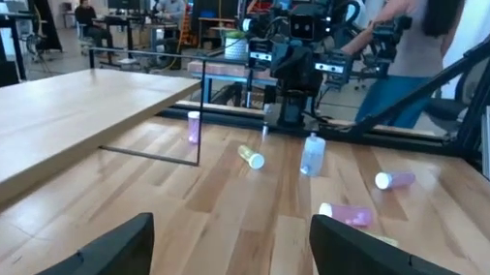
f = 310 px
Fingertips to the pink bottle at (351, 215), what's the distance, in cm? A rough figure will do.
35 centimeters
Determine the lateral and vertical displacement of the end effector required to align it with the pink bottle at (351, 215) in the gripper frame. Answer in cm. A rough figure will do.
right: 17 centimeters, down: 13 centimeters
